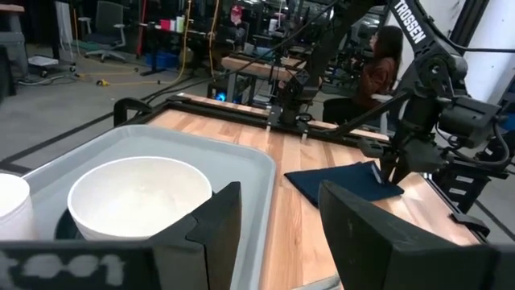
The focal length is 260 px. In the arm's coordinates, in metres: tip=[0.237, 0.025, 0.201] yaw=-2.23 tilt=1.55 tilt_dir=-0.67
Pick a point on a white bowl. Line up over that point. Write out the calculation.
White bowl: at (134, 194)
Going straight down, the gripper lands: below the picture
Error right in the picture ≈ -0.151 m
Error up in the picture ≈ 0.204 m
Picture right, in the arm's axes = (cos(yaw), sin(yaw)) = (cos(-2.23), sin(-2.23)) = (-0.612, -0.790)
Picture up, in the arm's axes = (-sin(yaw), cos(yaw)) = (0.790, -0.612)
Move = error right * picture right + error up * picture up = -0.151 * (-0.612, -0.790) + 0.204 * (0.790, -0.612) = (0.254, -0.006) m
Goal = tip + move = (0.237, 0.025) + (0.254, -0.006) = (0.491, 0.019) m
Length of the move = sqrt(0.254^2 + (-0.006)^2) = 0.254 m
Lined up before the move (within 0.02 m)? 0.254 >= 0.02, so no
